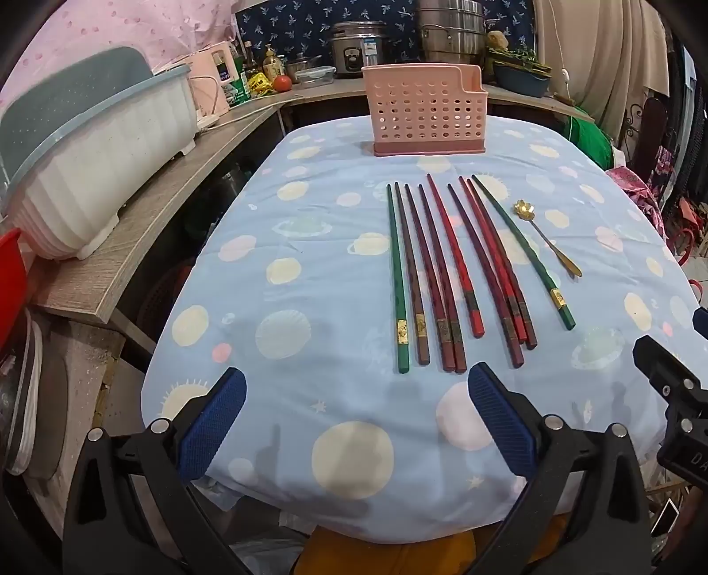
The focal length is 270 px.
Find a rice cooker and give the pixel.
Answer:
(356,49)

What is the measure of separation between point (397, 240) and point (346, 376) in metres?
0.14

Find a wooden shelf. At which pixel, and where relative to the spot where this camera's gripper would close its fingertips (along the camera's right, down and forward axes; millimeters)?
[177, 195], offset (-232, -155, 156)

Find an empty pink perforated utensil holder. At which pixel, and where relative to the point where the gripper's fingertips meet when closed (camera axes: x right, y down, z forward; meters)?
(427, 113), offset (0.106, -0.289, 0.200)

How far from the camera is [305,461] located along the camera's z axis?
0.488 ft

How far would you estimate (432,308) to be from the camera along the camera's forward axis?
210 mm

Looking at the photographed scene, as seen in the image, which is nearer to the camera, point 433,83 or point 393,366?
point 393,366

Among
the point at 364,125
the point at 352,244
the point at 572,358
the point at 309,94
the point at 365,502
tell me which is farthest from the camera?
the point at 309,94

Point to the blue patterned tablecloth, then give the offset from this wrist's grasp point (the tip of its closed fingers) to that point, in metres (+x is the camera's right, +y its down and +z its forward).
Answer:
[310, 310], offset (-0.037, -0.015, 0.095)

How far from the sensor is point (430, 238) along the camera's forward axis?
261mm

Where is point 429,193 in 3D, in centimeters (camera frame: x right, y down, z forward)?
(9.1, -11.3, 30.9)

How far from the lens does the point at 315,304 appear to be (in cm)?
22.9

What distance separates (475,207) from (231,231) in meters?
0.30

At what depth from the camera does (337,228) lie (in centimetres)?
28.9

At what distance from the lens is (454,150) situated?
375mm

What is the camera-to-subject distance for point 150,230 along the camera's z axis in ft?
0.80

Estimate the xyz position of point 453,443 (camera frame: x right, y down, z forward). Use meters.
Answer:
(0.062, 0.099, 0.144)

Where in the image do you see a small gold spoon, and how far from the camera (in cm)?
[547, 239], 23.8 cm

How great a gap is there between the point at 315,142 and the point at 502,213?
1.250ft

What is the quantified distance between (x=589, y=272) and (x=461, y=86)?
0.984 feet

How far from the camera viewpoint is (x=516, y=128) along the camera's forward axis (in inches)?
18.14

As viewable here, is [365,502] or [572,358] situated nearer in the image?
[365,502]
